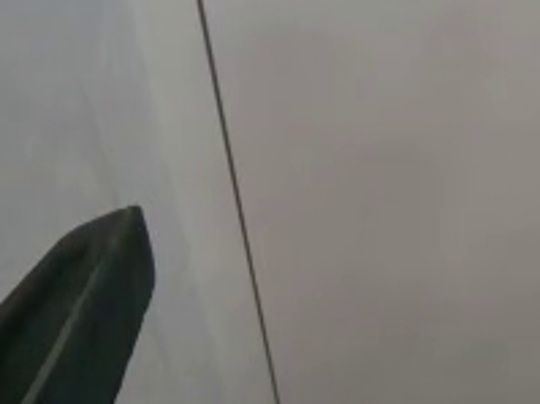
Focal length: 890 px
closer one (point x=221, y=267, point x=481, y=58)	point x=481, y=58
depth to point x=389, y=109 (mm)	444
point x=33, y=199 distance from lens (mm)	302
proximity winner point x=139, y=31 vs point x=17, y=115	point x=17, y=115
